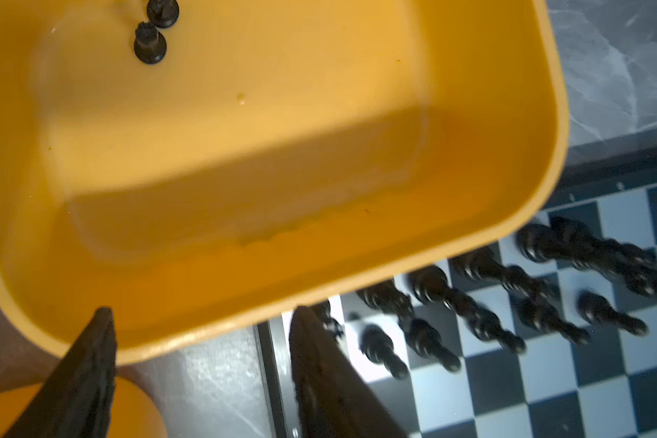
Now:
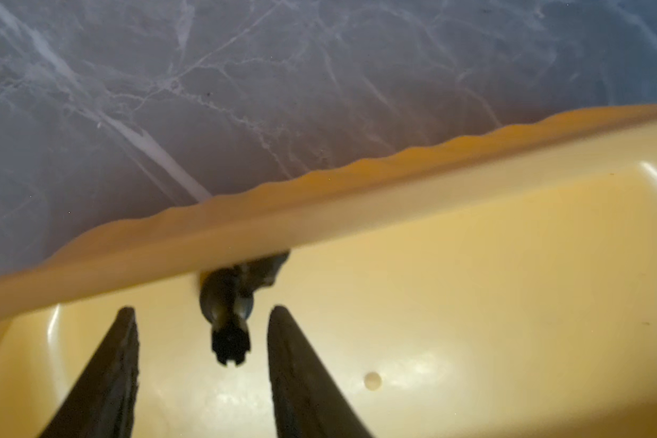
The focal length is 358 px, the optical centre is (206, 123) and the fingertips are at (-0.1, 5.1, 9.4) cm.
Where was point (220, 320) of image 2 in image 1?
[145, 26]
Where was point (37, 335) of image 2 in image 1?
[34, 76]
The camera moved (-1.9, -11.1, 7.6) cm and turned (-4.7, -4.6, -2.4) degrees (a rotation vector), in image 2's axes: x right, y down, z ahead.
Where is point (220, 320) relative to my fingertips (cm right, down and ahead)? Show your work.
Match in image 1: (145, 26)
Lens distortion: small
Without the rotation = (145, 26) rotated by (4.7, 4.6, 2.4) degrees = (178, -7)
Parallax in y = -7 - 320 = -327 px
Pixels from centre = -7 - 123 = -130 px
Depth = (focal length * move down - pixels from centre * move ahead) / parallax = (358 * (-11.1) - (-130) * 7.6) / (-327) = (-3973.8 - (-988)) / (-327) = -2985.8 / (-327) = 9.1 cm
Right of the camera: about 0.4 cm
Down from the camera: about 4.7 cm
Offset = (right, down, depth) - fingertips = (0.4, 4.7, 9.1) - (-0.1, 5.1, 9.4) = (0.5, -0.4, -0.3) cm
Between the fingers? yes
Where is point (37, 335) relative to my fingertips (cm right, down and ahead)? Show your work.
Match in image 1: (34, 76)
Lens distortion: small
Without the rotation = (34, 76) rotated by (4.7, 4.6, 2.4) degrees = (69, 41)
Parallax in y = 41 - 335 = -294 px
Pixels from centre = 41 - 123 = -82 px
Depth = (focal length * move down - pixels from centre * move ahead) / parallax = (358 * (-11.1) - (-82) * 7.6) / (-294) = (-3973.8 - (-623.2)) / (-294) = -3350.6 / (-294) = 11.4 cm
Right of the camera: about -5.4 cm
Down from the camera: about 6.3 cm
Offset = (right, down, depth) - fingertips = (-5.4, 6.3, 11.4) - (-0.1, 5.1, 9.4) = (-5.3, 1.2, 2.0) cm
Between the fingers? no
